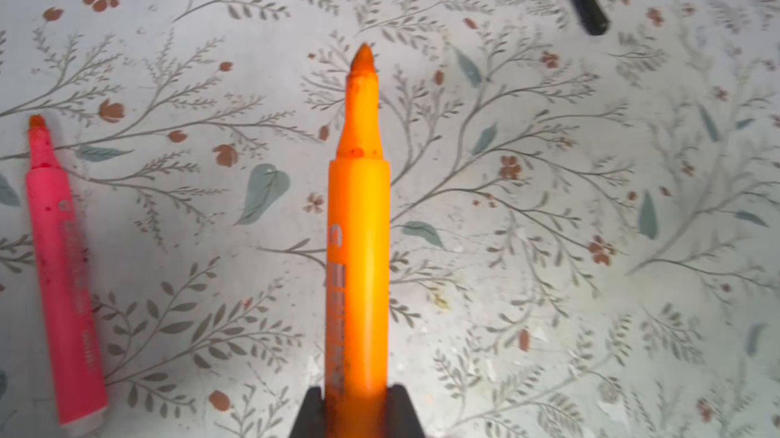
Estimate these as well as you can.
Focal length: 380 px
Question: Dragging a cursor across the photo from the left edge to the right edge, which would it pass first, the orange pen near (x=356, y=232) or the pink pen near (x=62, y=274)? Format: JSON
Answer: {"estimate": "the pink pen"}

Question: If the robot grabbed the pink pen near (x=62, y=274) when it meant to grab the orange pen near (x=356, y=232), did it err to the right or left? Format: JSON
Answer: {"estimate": "left"}

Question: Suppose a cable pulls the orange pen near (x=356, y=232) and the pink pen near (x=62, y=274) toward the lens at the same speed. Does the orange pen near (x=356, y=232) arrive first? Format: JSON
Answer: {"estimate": "yes"}

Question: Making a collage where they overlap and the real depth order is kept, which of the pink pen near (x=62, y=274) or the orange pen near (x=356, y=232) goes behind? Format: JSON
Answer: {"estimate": "the pink pen"}

